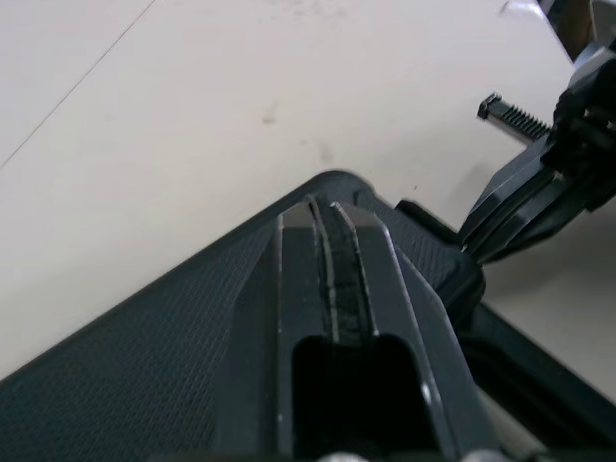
How far away from the viewer does the surface at (462,248) sit, in inches? Roughly is fine. -> It's 6 in away.
What's the range from the camera to the surface at (304,135), in inches? Roughly is fine. -> Around 10 in.
distance from the surface at (70,379) to the surface at (304,135), in inches? Roughly is fine. -> Best guess: 8 in.
whats closer to the camera the surface at (70,379) or the surface at (349,268) -> The surface at (349,268) is closer to the camera.
Roughly how much farther back than the surface at (85,382) is the surface at (567,102), in inches? Roughly is fine. -> Around 1 in, I think.
Any idea how far the surface at (567,102) is from the surface at (85,382), in inches? Roughly is fine. -> Roughly 8 in in a straight line.
For this image, is the surface at (108,365) less than 3 in away from the camera? Answer yes or no. -> no
what is distance between the surface at (462,248) and the surface at (349,268)
Answer in inches. Roughly is fine. -> Estimated: 4 in.
